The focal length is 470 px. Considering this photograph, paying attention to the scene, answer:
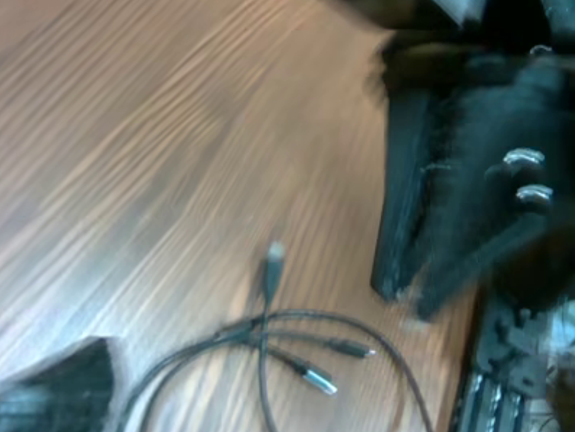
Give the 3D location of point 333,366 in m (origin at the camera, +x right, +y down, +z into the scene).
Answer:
(0.038, 0.120, 0.379)

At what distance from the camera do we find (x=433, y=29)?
17.2 centimetres

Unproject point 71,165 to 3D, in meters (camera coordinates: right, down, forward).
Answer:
(-0.173, -0.041, 0.400)

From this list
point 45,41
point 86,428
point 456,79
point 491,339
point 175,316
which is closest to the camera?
point 86,428

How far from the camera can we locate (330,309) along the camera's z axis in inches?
15.76

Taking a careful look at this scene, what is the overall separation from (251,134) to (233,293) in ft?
0.526

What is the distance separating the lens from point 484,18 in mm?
153

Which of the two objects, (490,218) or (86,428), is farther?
(490,218)

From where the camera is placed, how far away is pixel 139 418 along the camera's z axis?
0.331 meters

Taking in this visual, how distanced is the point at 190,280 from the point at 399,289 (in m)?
0.247

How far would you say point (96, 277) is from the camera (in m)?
0.366

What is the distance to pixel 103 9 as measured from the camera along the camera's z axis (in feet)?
1.586

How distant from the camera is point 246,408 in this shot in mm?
350

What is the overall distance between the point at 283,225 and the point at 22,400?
0.354m

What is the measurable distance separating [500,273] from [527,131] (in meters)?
0.295

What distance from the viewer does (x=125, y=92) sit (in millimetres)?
446

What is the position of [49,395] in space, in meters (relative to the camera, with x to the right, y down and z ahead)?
(-0.036, 0.027, 0.076)

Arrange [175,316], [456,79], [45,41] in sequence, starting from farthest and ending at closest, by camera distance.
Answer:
1. [45,41]
2. [175,316]
3. [456,79]

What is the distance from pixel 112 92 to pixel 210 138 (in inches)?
3.81

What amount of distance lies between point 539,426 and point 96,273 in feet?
1.241

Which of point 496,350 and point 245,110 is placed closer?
point 496,350

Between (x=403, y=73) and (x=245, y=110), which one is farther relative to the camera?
(x=245, y=110)

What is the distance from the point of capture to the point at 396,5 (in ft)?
0.494
